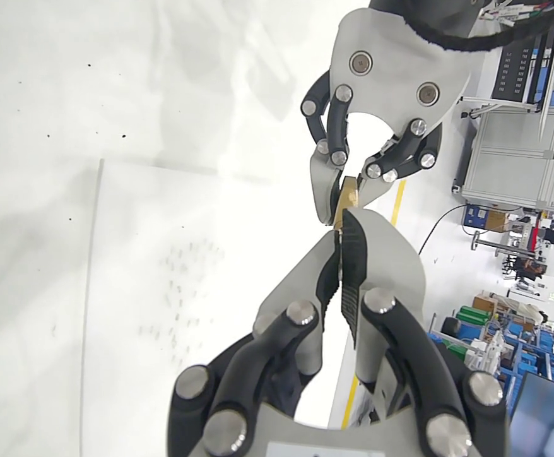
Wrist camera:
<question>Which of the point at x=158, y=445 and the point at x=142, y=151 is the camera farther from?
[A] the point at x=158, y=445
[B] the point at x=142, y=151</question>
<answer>A</answer>
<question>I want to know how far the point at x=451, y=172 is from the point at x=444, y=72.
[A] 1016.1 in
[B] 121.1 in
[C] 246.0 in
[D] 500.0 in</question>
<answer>B</answer>
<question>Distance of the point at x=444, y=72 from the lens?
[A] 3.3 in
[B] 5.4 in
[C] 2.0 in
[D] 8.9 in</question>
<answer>B</answer>
